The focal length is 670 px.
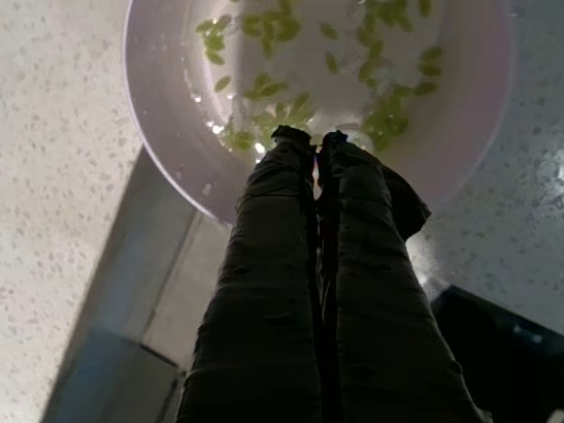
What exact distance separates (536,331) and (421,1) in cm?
14.0

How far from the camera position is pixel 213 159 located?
10.30 inches

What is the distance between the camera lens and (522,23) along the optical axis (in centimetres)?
24.0

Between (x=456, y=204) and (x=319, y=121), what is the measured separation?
0.063 metres

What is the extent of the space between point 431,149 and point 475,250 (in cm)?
5.0

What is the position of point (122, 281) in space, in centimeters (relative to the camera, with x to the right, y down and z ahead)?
(-8.1, 3.5, 33.4)

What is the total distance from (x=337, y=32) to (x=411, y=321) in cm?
17.3

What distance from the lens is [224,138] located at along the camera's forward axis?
26.6cm

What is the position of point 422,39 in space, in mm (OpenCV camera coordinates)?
(50, -62, 245)

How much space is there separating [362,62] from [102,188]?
119 millimetres

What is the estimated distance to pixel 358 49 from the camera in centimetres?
24.7

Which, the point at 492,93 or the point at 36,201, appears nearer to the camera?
the point at 492,93

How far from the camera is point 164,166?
0.246m

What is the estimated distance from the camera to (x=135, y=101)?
9.29 inches

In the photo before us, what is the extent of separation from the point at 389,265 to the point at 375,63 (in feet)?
0.520

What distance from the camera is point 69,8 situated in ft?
0.833

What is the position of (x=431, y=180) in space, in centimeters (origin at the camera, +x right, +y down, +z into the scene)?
(5.4, -1.2, 24.6)

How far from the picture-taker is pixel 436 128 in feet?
0.820

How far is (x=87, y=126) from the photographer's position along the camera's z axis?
0.894 feet
